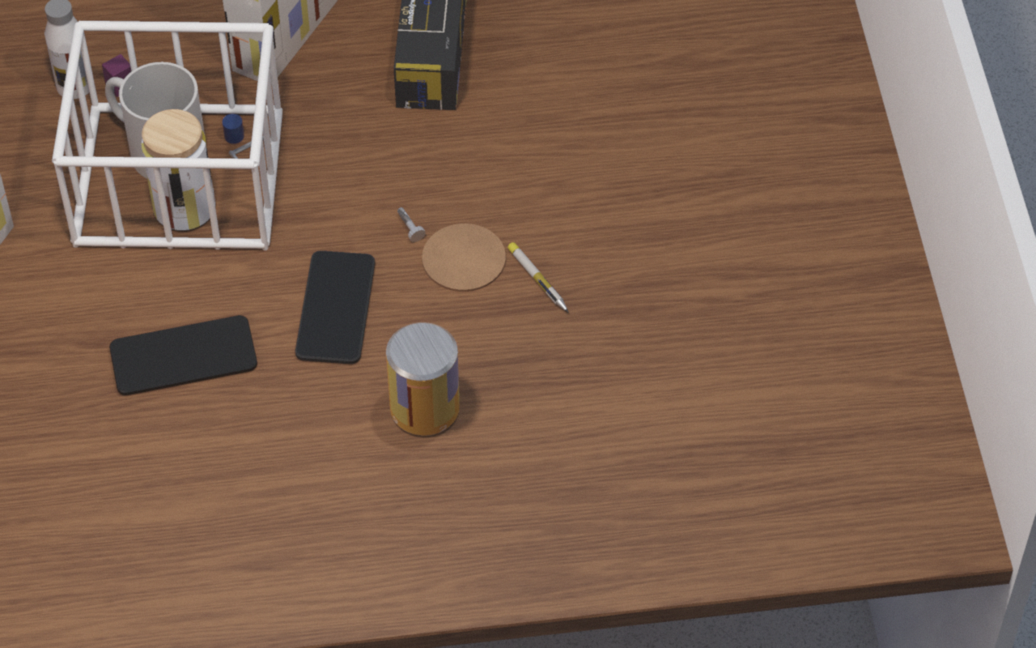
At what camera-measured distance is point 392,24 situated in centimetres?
305.6

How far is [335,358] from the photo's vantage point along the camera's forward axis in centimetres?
275.6

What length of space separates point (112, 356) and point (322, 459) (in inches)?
10.42

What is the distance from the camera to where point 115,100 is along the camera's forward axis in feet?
9.576

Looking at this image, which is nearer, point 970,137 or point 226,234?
point 970,137

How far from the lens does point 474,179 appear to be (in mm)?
2914

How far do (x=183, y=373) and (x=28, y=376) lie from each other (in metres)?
0.168

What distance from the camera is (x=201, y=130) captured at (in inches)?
110.37

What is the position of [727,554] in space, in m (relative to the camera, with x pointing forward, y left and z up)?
(2.619, -0.215, -0.236)

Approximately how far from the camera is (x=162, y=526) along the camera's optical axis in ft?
8.662

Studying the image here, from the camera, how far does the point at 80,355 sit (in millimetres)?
2769

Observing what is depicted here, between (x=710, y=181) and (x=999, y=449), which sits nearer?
(x=999, y=449)

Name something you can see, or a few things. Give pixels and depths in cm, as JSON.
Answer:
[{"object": "bolt", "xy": [414, 230], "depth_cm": 284.6}, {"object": "coaster", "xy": [464, 257], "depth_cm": 284.2}]

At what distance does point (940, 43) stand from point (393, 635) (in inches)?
33.18

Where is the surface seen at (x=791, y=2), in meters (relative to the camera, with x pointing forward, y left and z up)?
(3.077, -0.329, 0.388)

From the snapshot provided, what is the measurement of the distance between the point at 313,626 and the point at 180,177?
539 millimetres

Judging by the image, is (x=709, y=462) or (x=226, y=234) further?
(x=226, y=234)

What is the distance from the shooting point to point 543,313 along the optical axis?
9.190 feet
